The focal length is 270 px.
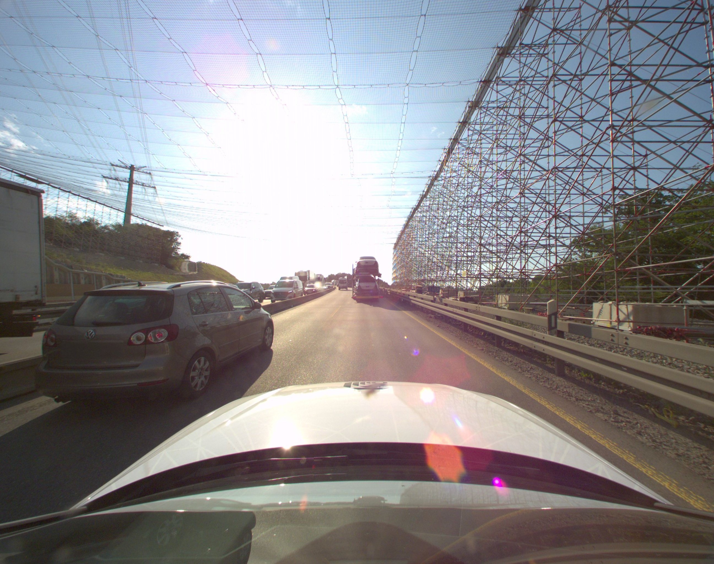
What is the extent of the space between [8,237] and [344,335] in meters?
8.54

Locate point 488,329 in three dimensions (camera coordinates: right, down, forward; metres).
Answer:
(2.91, 1.12, 6.13)

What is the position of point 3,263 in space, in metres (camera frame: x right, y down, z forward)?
(-8.47, -0.40, 6.31)

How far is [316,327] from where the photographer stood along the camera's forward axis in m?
9.27

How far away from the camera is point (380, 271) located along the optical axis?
72.1 ft

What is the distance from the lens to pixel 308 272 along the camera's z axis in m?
48.5

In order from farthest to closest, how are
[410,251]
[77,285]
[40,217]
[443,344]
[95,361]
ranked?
[410,251] → [40,217] → [443,344] → [77,285] → [95,361]

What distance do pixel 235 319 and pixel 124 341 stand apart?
80.3 inches

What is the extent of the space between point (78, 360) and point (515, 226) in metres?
24.3

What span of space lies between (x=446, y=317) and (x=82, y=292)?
32.4 feet

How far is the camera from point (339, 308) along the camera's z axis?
16.0 m

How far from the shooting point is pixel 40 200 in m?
7.07

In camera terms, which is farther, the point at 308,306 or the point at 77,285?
the point at 308,306

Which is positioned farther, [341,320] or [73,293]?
[341,320]

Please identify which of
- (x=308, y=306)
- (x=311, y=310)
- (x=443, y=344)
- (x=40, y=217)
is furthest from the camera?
(x=308, y=306)

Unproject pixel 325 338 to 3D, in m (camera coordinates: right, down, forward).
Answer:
(-1.02, 1.59, 7.45)

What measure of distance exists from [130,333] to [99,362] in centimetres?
34

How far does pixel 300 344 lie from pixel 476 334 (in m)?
4.96

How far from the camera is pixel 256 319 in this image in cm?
548

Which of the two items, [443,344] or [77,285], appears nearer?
[77,285]

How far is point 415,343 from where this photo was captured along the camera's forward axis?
6.67 m

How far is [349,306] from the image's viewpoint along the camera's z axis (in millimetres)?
17775

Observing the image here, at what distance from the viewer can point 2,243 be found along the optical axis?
6.33 metres
